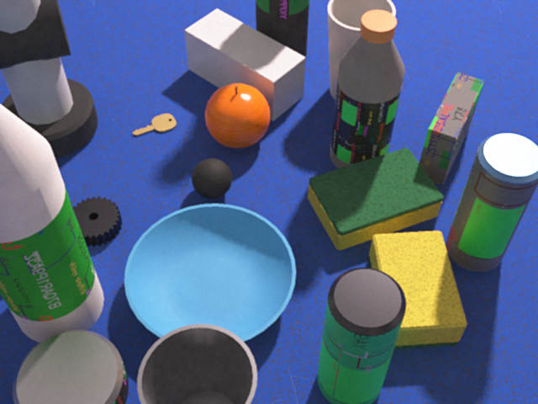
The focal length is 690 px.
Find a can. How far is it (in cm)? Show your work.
Position in the image: (493, 201)
Endpoints: (463, 192), (524, 213)
Apparent span = sqrt((524 - 463)**2 + (213 - 192)**2) = 65 px
Physical span ~ 5.1 cm
Distance from the camera = focal length * physical span / apparent span = 690 * 5.1 / 65 = 54.1 cm
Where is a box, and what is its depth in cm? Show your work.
Position in the image: (245, 60)
Endpoints: (189, 27), (302, 97)
Apparent span = sqrt((302 - 189)**2 + (97 - 27)**2) = 133 px
Physical span ~ 14.7 cm
Distance from the camera = focal length * physical span / apparent span = 690 * 14.7 / 133 = 76.3 cm
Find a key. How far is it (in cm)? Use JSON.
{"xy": [159, 124], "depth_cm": 74.8}
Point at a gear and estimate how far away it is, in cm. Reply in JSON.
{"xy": [97, 220], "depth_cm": 65.2}
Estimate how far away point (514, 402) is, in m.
0.557
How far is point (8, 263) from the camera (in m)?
0.492
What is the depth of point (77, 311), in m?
0.569
